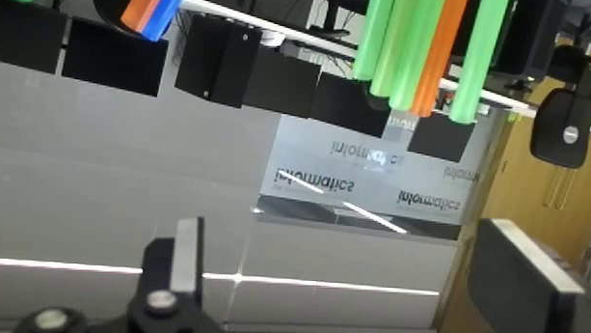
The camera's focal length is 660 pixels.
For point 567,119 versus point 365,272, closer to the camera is point 567,119.
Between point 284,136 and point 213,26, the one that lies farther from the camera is point 284,136.
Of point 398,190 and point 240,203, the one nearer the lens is point 240,203.
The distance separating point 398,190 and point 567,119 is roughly 1.30m.
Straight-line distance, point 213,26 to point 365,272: 2.58m.
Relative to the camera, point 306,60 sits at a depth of 4.20m.
